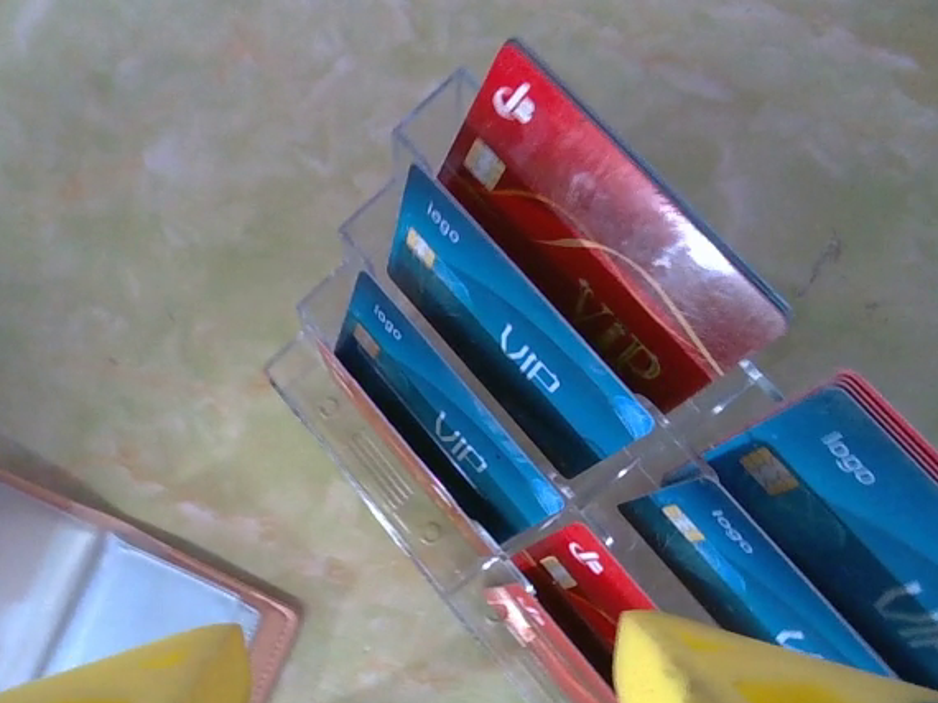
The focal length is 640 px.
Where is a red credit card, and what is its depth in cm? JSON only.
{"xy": [657, 295], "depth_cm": 14.0}
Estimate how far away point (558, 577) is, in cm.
18.7
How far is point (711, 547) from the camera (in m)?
0.154
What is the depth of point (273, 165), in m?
0.264
